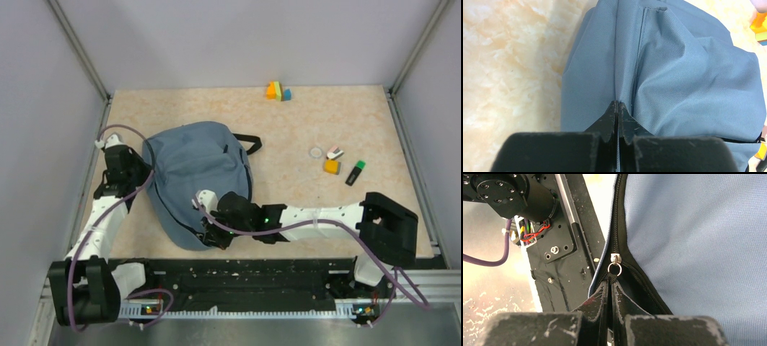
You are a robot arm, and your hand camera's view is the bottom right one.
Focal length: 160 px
Between the spot at pixel (600, 255) and the dark zipper at (619, 217), the lens is nearest to the dark zipper at (619, 217).
From the lens, the spot at pixel (623, 276) is about one hundred fifty millimetres away.
The spot at pixel (519, 219) has a depth from the camera of three hundred eleven millimetres.
The depth of the spot at pixel (656, 222) is one hundred sixty-one millimetres.
